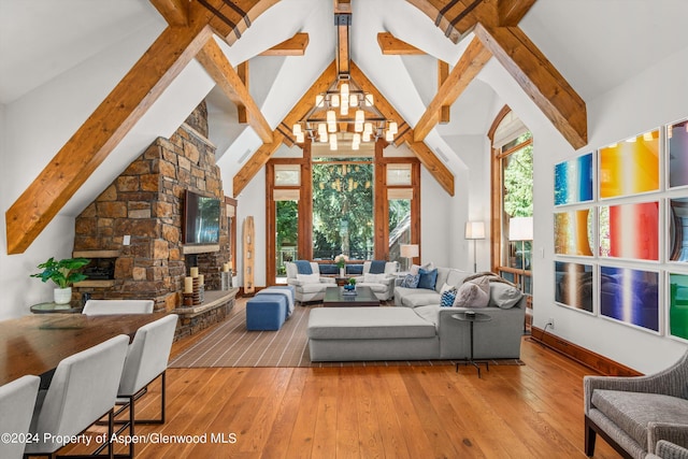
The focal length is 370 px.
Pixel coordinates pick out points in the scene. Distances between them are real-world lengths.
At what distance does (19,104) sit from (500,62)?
4.88 m

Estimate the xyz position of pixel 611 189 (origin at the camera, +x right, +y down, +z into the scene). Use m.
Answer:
(2.50, -0.37, 3.50)

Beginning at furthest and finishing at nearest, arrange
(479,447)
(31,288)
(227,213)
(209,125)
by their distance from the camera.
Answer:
(227,213) → (209,125) → (31,288) → (479,447)

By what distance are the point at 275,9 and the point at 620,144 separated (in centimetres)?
414

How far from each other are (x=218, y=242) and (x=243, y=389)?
147 inches

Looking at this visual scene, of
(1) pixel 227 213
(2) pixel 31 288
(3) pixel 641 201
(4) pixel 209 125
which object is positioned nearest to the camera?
(3) pixel 641 201

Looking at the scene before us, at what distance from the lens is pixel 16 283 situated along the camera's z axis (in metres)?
3.74

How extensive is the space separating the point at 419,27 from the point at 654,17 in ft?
9.22

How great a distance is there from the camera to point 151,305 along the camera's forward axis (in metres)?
3.11

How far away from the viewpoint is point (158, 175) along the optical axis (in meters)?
4.54

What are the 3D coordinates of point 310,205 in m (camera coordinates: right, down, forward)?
(-0.83, -0.58, 9.12)

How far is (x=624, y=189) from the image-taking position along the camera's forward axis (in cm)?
332

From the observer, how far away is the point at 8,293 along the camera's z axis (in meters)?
3.64

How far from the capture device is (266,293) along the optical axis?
19.2 feet

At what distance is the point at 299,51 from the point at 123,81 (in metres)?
2.88

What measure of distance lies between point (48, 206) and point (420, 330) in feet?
12.9

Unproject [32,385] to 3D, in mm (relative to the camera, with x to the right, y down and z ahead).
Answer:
(-1112, 557, 1334)

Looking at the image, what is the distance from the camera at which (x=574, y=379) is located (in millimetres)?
3467

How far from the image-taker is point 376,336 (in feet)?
12.9

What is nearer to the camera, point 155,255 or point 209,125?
point 155,255

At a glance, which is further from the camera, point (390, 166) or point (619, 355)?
point (390, 166)

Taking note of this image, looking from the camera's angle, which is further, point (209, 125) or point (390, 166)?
point (390, 166)

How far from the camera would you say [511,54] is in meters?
3.63
